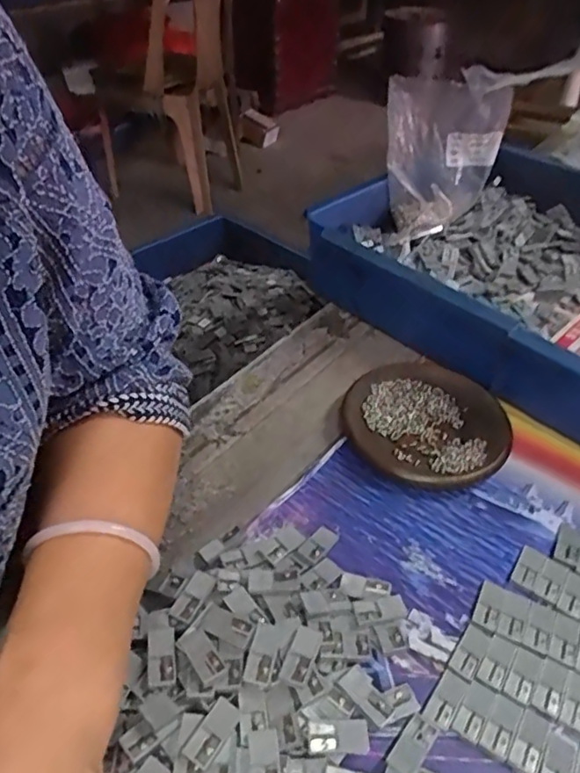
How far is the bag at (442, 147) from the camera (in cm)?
54.7
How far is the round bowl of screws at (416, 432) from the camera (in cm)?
42.1
